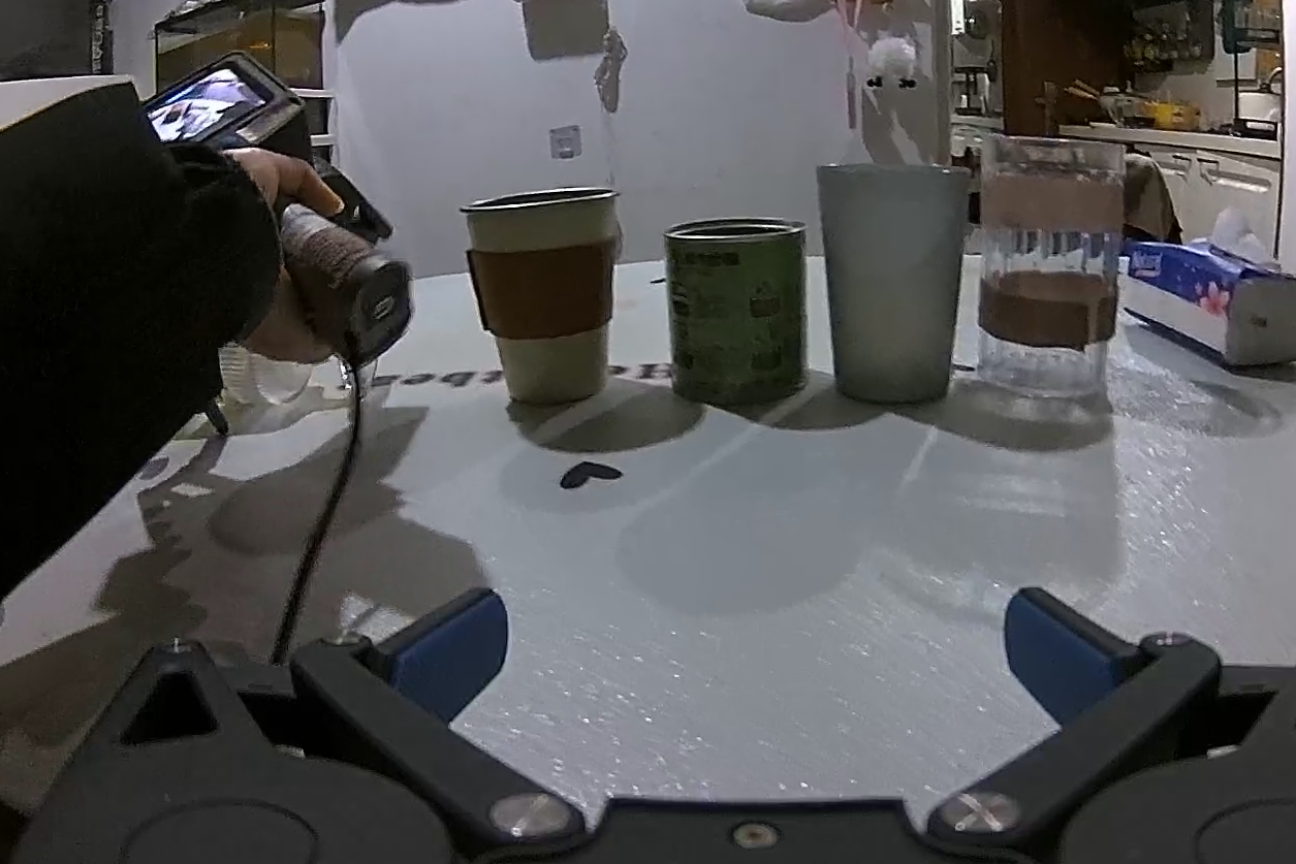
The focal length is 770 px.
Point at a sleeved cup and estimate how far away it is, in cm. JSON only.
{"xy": [546, 295], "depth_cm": 36.1}
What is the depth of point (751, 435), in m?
0.34
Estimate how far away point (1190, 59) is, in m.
2.59
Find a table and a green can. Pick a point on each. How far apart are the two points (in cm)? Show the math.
Table: at (798, 564), depth ≈ 23.9 cm
Green can: at (737, 308), depth ≈ 36.2 cm
Offset in the image plane ≈ 9.9 cm
Depth offset = 36.2 − 23.9 = 12.3 cm
Straight-line distance = √(offset in the image plane² + depth offset²) = √(9.9² + 12.3²) = 15.8 cm
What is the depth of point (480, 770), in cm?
6.2
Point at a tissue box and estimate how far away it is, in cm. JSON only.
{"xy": [1220, 299], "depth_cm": 39.4}
